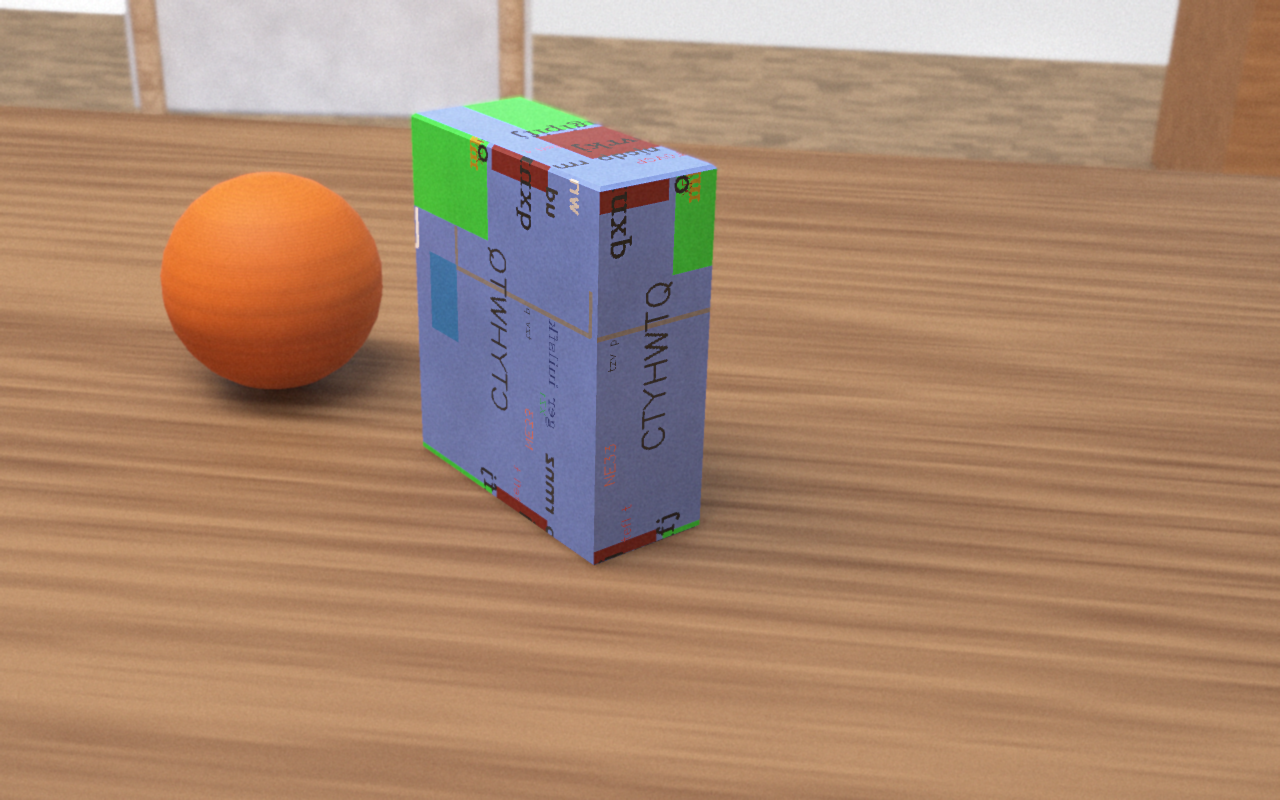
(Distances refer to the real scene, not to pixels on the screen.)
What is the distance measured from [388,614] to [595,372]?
0.064 meters

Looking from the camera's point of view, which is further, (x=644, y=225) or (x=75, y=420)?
(x=75, y=420)

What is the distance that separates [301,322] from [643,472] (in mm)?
105

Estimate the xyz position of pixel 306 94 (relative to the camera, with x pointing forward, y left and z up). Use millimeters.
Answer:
(1576, 353, 324)

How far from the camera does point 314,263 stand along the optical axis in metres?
0.369

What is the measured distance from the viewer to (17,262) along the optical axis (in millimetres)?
482

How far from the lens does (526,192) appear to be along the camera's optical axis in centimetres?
30.4

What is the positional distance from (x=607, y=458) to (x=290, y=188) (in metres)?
0.124

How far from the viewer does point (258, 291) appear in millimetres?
364

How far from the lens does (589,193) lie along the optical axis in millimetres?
287

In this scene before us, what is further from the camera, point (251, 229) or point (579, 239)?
point (251, 229)

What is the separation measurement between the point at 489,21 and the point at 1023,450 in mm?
1263

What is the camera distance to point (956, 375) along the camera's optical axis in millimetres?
419

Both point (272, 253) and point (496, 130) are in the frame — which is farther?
point (272, 253)

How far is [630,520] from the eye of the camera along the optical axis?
0.321 m

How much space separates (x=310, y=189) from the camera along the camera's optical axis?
0.380m

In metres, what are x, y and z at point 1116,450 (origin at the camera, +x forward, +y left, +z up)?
(0.378, -0.121, -0.013)
